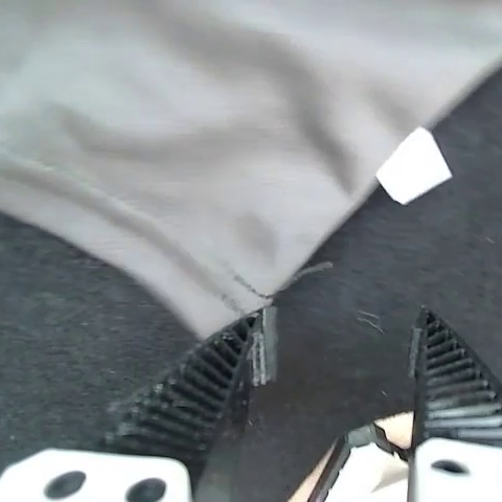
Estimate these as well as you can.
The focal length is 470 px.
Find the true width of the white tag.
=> 2.5 cm
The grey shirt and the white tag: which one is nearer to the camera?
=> the grey shirt
